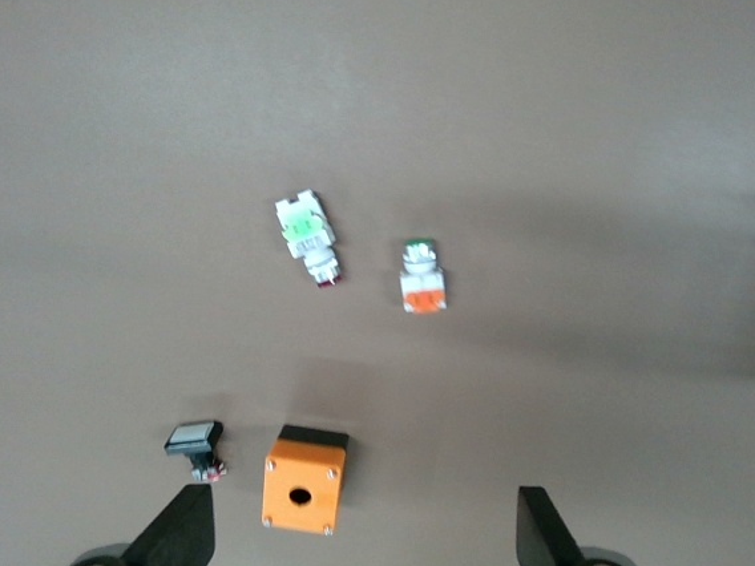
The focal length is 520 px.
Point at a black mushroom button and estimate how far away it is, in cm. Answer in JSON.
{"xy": [196, 443], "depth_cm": 51.6}
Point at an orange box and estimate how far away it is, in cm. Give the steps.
Pixel: (303, 480)
Edges: (296, 530), (310, 428)
Apparent size = √((310 - 296)² + (530 - 428)²) = 103 px
Physical size ≈ 9.8 cm
Distance from the camera = focal length × physical size / apparent size = 520 × 9.8 / 103 = 49.5 cm
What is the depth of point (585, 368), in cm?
50.4
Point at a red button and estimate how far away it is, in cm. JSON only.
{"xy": [306, 234], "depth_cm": 44.9}
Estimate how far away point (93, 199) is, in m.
0.47
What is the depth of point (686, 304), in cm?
48.0
